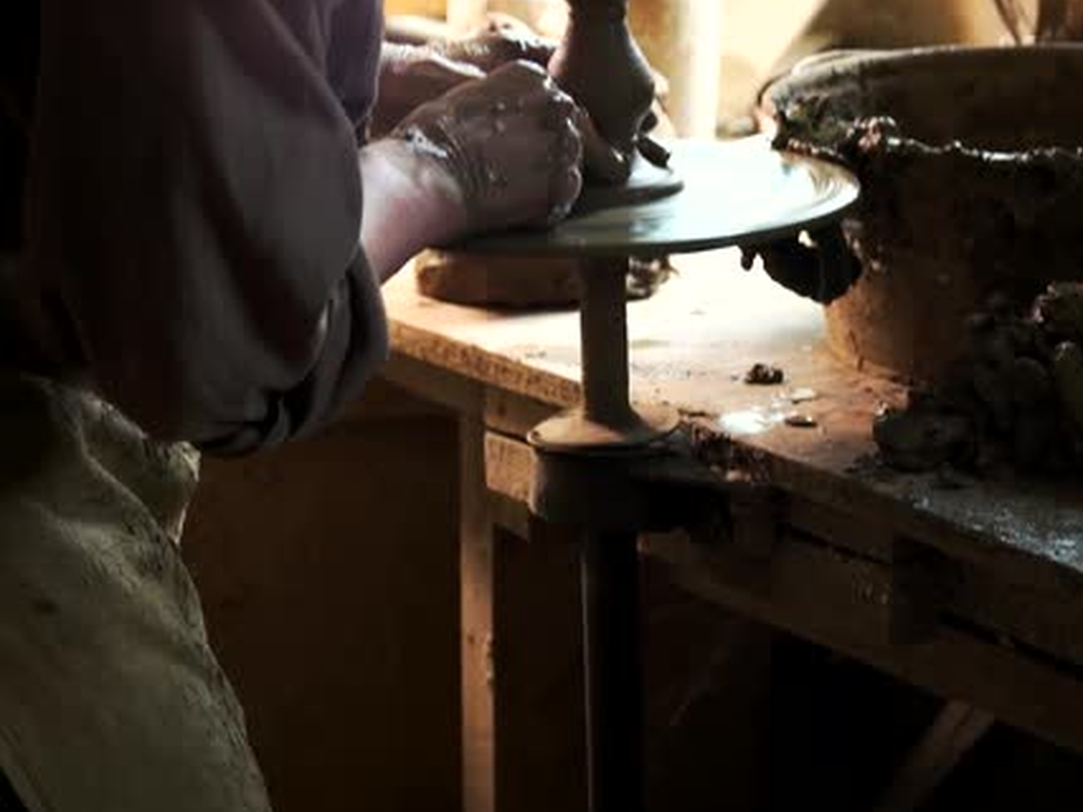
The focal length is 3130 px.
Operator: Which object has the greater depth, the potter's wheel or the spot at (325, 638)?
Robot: The spot at (325, 638).
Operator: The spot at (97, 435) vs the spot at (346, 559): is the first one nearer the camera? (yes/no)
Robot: Yes.
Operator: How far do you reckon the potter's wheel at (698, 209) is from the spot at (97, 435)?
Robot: ~44 cm.
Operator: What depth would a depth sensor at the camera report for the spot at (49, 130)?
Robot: ~169 cm.
